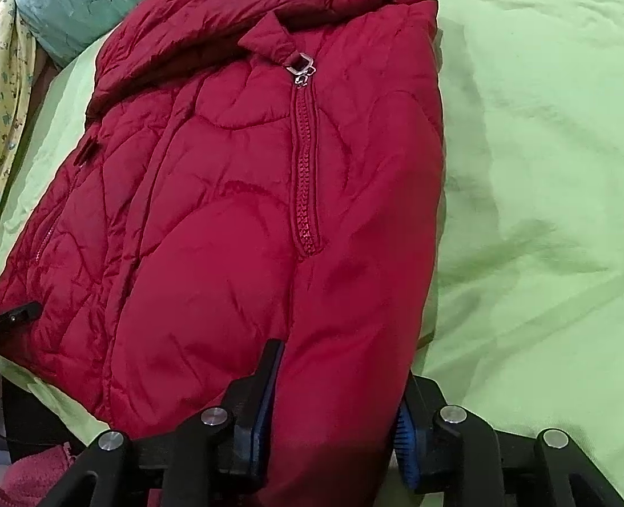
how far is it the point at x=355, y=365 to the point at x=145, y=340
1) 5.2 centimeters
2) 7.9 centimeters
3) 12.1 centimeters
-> 3)
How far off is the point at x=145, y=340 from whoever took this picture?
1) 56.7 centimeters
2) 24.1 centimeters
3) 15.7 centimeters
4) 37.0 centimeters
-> 3)
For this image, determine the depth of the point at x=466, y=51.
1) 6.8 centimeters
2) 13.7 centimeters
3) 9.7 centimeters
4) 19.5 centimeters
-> 4)
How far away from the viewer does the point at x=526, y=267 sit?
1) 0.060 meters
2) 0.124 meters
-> 2)
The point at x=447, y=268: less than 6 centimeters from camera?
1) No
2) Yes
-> 1)
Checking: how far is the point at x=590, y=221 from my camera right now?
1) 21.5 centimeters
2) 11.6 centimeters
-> 2)
